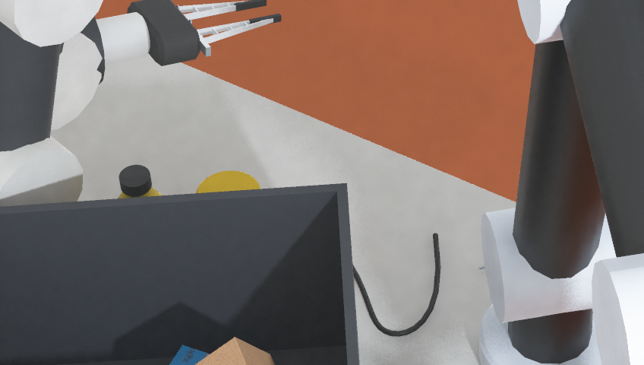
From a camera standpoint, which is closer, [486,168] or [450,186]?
[450,186]

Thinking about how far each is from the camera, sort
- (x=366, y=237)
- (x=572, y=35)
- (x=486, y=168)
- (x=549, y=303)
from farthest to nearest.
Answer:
(x=486, y=168)
(x=366, y=237)
(x=549, y=303)
(x=572, y=35)

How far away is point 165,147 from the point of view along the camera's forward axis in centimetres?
227.6

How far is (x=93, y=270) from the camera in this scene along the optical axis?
196.8cm

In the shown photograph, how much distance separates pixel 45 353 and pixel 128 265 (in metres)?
0.154

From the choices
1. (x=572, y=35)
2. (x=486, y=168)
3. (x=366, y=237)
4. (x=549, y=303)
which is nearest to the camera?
(x=572, y=35)

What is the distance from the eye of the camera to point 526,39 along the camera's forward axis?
3.756 m

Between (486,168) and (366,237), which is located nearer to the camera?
(366,237)

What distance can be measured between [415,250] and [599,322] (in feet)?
2.440

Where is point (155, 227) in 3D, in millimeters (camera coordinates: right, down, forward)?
(-154, 42, 1930)

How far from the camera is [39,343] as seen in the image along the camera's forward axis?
2.039 meters

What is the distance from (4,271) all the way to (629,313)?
80.4 centimetres

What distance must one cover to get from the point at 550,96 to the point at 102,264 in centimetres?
51.8

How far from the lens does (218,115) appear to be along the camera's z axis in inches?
90.85

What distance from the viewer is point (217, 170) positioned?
2.246m

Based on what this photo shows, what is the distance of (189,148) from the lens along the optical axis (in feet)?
7.457

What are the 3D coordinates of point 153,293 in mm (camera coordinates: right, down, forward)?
(-162, 106, 1994)

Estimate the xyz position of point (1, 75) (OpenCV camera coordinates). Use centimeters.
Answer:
(-29.3, -9.7, 190.5)

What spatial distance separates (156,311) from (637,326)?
2.542ft

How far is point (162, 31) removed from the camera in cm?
208.6

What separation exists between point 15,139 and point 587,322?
56.4 cm

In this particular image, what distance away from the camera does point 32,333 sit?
202.8cm

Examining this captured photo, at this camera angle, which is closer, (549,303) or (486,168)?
(549,303)
